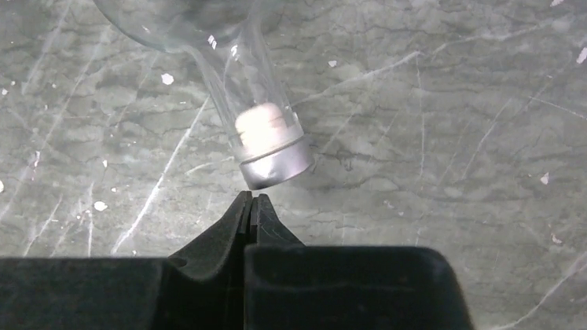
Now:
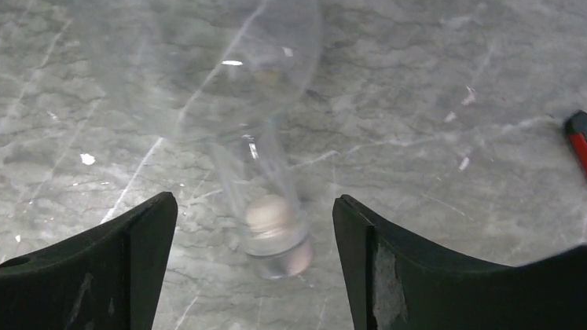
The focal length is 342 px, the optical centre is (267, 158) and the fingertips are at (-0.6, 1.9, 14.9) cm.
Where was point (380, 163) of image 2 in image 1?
[473, 62]
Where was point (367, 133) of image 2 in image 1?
[454, 28]
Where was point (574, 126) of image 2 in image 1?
out of view
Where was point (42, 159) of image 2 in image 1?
[128, 81]
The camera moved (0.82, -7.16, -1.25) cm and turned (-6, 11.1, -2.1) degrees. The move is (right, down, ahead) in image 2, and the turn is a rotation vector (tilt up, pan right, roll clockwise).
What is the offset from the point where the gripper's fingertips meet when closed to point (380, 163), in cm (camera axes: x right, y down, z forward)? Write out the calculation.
Same point in image 1: (473, 62)
Lens distortion: small
With the camera's turn undone = (473, 62) rotated by (6, -11.1, 2.1) degrees = (400, 39)
Parallax in y = 39 − 163 = -124 px
Pixels from centre = 39 − 158 = -119 px
Depth = (focal length × move down − pixels from centre × move ahead) / parallax = (342 × (-7.16) − (-119) × (-1.25)) / (-124) = (-2448.72 − 148.75) / (-124) = -2597.47 / (-124) = 20.9 cm
Right of the camera = (x − centre x) × depth / focal length = (380 − 267) × 20.9 / 342 = 6.9 cm
Down from the camera = (y − centre y) × depth / focal length = (163 − 158) × 20.9 / 342 = 0.3 cm
From the fingertips = (right, down, depth) − fingertips = (6.9, 0.3, 20.9) − (-0.6, 1.9, 14.9) = (7.5, -1.6, 6.0) cm
Between the fingers? no
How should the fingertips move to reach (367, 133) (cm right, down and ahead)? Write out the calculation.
Same point in image 1: (454, 28)
Lens distortion: small
With the camera's turn undone = (454, 28) rotated by (6, -11.1, 2.1) degrees = (386, 4)
Parallax in y = 4 − 133 = -129 px
Pixels from centre = 4 − 158 = -154 px
Depth = (focal length × move down − pixels from centre × move ahead) / parallax = (342 × (-7.16) − (-154) × (-1.25)) / (-129) = (-2448.72 − 192.5) / (-129) = -2641.22 / (-129) = 20.5 cm
Right of the camera = (x − centre x) × depth / focal length = (367 − 267) × 20.5 / 342 = 6.0 cm
Down from the camera = (y − centre y) × depth / focal length = (133 − 158) × 20.5 / 342 = -1.5 cm
From the fingertips = (right, down, depth) − fingertips = (6.0, -1.5, 20.5) − (-0.6, 1.9, 14.9) = (6.6, -3.4, 5.6) cm
Between the fingers? no
